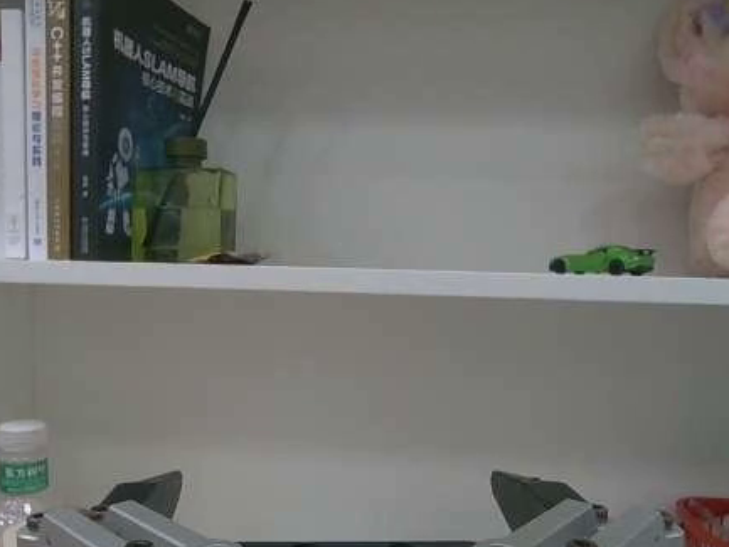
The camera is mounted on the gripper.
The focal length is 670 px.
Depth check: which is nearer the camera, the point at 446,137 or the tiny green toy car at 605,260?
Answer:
the tiny green toy car at 605,260
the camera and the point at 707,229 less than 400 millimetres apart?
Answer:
no
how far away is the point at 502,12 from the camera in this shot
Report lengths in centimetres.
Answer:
~72.4 centimetres
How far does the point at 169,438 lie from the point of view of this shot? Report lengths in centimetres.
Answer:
~73.4 centimetres
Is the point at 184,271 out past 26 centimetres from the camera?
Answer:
yes
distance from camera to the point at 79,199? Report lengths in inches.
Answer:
~21.5 inches
